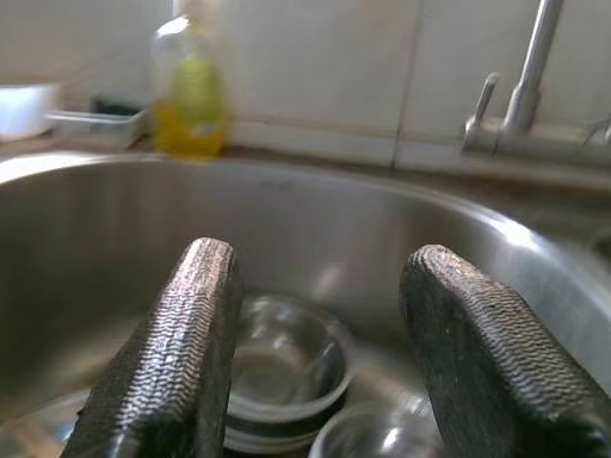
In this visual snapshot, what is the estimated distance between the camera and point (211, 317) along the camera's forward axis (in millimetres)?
70

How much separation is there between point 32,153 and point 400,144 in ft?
1.219

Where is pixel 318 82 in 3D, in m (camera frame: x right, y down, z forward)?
(0.013, -0.155, 0.513)

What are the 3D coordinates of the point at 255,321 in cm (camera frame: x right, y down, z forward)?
(-5.3, 9.8, 51.6)

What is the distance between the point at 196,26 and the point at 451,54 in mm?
254

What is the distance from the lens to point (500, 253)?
0.410m

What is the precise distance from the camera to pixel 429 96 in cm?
50.9

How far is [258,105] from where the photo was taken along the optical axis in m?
0.527

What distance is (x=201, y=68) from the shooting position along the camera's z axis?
45.2 cm

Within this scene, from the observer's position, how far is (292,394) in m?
0.465

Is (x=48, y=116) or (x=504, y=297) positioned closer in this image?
(x=504, y=297)

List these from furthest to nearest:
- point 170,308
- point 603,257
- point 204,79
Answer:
point 204,79, point 603,257, point 170,308

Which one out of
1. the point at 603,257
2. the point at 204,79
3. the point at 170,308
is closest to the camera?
the point at 170,308

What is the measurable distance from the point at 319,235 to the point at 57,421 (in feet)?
0.941

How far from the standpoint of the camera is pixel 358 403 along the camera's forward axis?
0.451m

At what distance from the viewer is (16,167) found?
16.06 inches

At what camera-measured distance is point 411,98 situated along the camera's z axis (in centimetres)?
51.1

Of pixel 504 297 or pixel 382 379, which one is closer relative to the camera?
pixel 504 297

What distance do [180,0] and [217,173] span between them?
16.6 centimetres

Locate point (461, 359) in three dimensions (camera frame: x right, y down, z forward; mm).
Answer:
(24, 20, 75)

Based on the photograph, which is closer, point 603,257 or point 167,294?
point 167,294

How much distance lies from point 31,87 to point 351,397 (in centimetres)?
42.6

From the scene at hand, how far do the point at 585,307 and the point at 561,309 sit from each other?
2.2cm
